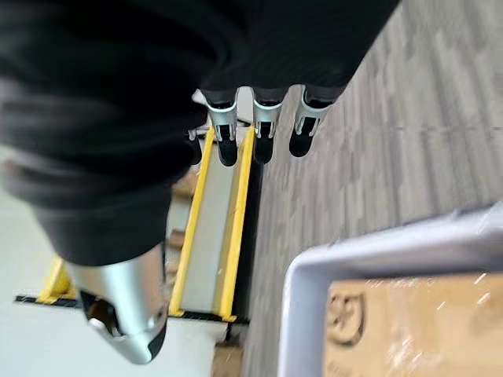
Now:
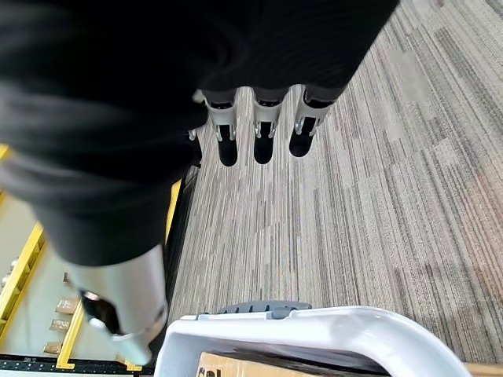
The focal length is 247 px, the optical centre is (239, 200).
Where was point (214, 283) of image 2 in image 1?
[298, 243]
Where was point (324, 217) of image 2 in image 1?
[437, 157]
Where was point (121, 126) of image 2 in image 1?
on the gripper
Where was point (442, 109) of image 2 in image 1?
out of view
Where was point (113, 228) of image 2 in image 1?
on the gripper
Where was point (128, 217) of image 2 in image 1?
on the gripper
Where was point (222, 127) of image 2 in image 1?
on the gripper
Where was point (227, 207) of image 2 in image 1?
[304, 166]
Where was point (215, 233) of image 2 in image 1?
[293, 194]
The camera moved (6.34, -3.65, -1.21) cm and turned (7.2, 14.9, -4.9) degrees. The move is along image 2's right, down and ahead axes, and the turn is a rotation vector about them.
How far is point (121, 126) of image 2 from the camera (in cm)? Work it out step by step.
Match in image 1: it moves with the camera, so can't triangulate
Depth ≈ 5.4 cm
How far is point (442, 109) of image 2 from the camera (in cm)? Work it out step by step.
Match in image 1: out of view, so can't triangulate
Depth ≈ 55.4 cm
